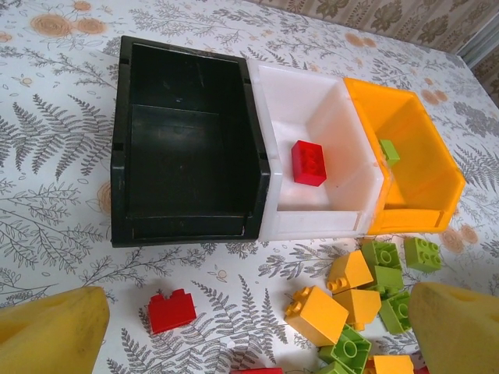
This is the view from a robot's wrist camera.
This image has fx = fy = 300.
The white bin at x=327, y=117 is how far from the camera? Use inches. 14.5 in
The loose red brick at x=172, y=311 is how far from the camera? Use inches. 8.6 in
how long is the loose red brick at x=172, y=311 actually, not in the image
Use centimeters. 3.2 cm
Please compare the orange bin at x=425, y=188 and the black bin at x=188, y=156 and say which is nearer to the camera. the black bin
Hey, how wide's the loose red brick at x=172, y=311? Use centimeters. 2.2 cm
